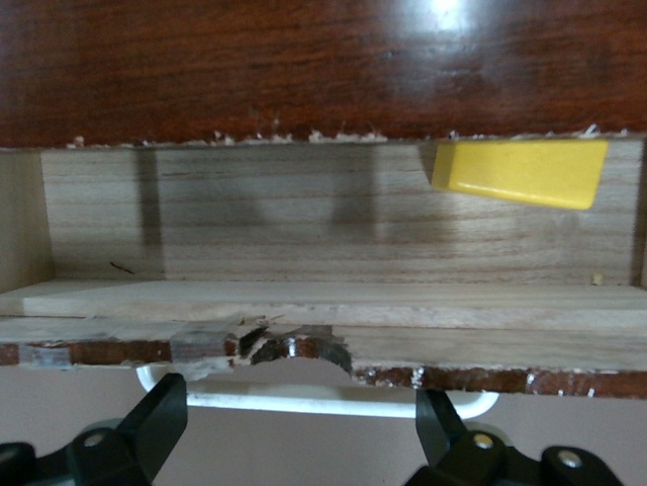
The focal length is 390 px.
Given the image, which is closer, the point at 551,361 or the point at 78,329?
the point at 551,361

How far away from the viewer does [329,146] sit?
185 mm

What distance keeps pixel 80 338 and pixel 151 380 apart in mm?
115

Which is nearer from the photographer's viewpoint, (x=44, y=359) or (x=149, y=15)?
(x=149, y=15)

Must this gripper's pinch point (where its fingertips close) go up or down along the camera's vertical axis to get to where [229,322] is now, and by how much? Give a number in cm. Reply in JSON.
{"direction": "up", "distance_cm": 3.6}

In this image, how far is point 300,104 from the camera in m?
0.10

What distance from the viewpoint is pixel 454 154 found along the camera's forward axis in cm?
15.9

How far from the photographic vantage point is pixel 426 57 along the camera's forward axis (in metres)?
0.10

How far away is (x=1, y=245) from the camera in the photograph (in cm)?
17.9

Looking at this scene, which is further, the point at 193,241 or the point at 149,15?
the point at 193,241

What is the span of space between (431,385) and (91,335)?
110 millimetres

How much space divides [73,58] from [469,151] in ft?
0.45

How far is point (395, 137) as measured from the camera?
10.3 cm

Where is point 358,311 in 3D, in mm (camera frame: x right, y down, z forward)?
(11, 23, 140)

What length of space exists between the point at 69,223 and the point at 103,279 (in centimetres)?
3.5

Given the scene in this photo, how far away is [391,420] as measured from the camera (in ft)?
1.10

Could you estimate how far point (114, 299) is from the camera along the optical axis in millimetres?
153

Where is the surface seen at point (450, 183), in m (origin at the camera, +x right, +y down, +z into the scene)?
(0.052, -0.026, 0.163)

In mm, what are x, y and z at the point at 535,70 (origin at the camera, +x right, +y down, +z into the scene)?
(52, -44, 97)

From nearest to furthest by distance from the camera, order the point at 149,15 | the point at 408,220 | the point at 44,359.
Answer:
the point at 149,15 → the point at 44,359 → the point at 408,220

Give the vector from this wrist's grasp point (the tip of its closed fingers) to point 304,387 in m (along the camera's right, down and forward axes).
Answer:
(-0.002, 0.014, 0.051)

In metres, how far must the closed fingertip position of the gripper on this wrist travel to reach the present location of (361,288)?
0.05

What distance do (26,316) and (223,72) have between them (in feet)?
0.41

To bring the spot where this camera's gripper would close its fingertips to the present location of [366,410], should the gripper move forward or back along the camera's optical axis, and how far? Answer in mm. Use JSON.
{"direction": "forward", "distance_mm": 40}

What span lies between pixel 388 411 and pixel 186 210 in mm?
147

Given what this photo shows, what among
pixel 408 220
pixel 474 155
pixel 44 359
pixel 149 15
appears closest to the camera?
pixel 149 15

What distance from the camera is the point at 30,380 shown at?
375mm
